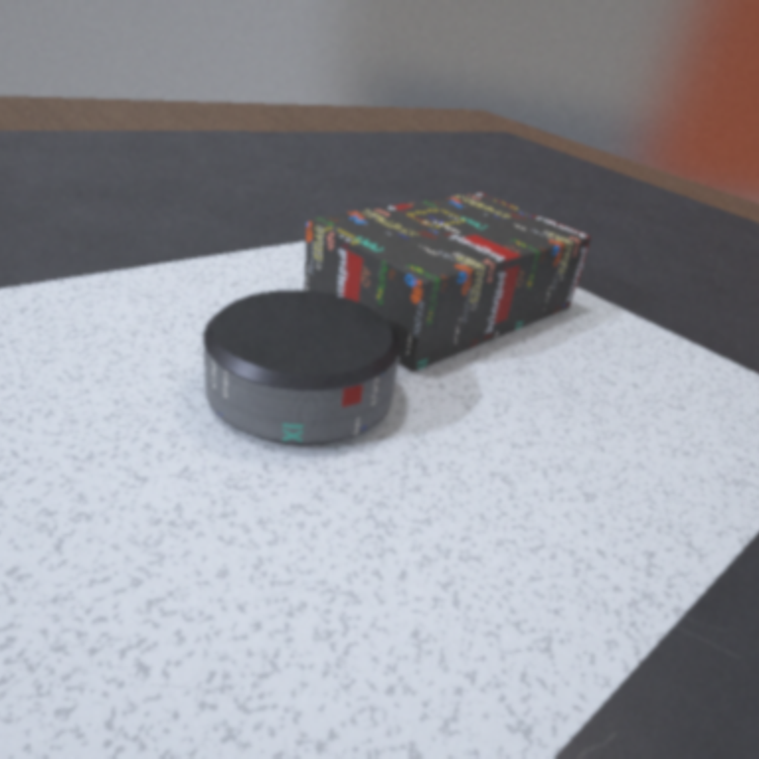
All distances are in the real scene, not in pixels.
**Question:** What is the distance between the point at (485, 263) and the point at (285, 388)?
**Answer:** 0.14 m

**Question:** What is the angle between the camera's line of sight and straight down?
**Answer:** 58 deg

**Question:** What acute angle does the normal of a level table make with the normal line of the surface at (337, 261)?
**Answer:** 90 deg

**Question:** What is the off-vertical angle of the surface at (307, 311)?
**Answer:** 90 deg

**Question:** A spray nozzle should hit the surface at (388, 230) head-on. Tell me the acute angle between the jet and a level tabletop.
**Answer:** 90 deg

